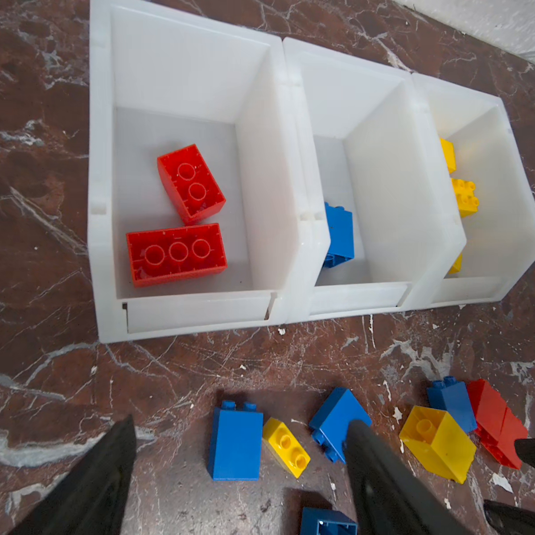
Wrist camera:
After a quarter turn clockwise of the image, which of the blue lego at (236,430) or the red lego at (189,183) lies closer to the left edge?
Answer: The blue lego.
To wedge a folded napkin into the gap between the red lego at (189,183) and the yellow brick at (287,448), which side of the yellow brick at (287,448) should it go against, from the camera's view: right or left?
Answer: Left.
An arrow in the image starts at the yellow brick at (287,448) and ends at the red lego at (189,183). Ignoring vertical movement, which way does it point, right or left?
Answer: Left.
In a top-to-bottom list of what's in the photo, would the yellow brick at (287,448) be placed ahead of the red lego at (189,183)?
Answer: No.
